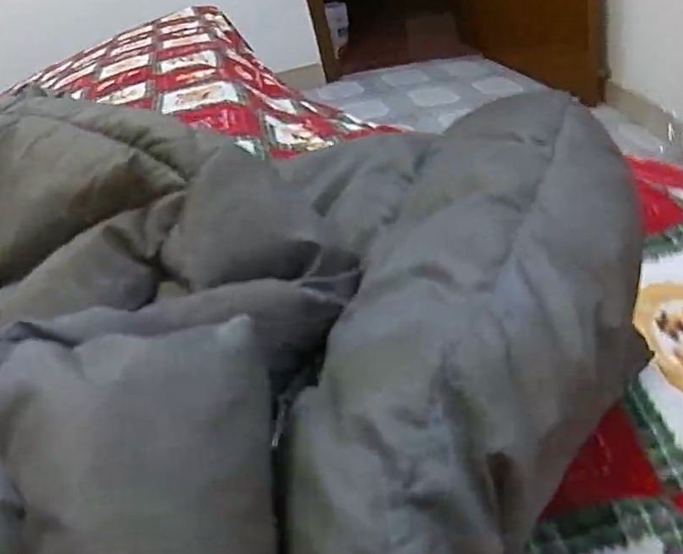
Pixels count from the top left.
Operator: Of point (423, 5) and point (404, 262), which lies nearer to the camera?
Robot: point (404, 262)
Operator: Based on this photo, what's the distance between point (46, 234) and point (133, 448) in millimeters? Just the number.
Robot: 80
Operator: Which is farther out, point (133, 448) or point (46, 234)?
Robot: point (46, 234)
Operator: Estimate the distance from the camera to point (508, 20). Give it in millimeters. Just the number.
Robot: 2076
Operator: How far does point (212, 227) lie from the point of view of this shot in millimeters? Just the number.
Robot: 99
